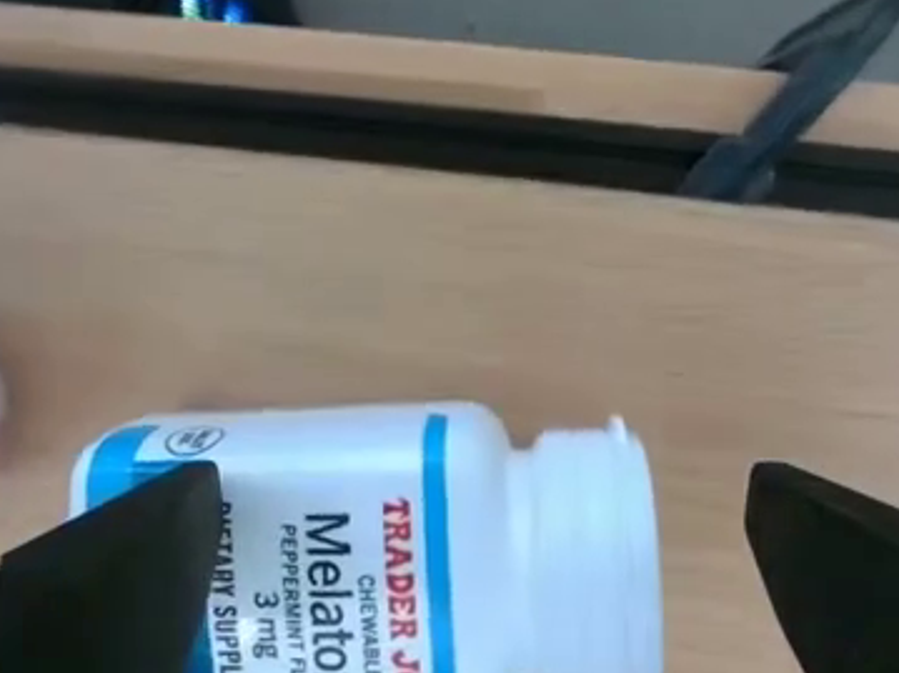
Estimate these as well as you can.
Input: A person faces the camera. To push the white cap at (587, 474) toward the toppled white bottle at (436, 581), which way should they slide it, their right or left?
Output: right
Input: Pulling a string tight with the white cap at (587, 474) as the anchor and the toppled white bottle at (436, 581) as the far end, which way does it stretch in the image, left or right?
Output: left
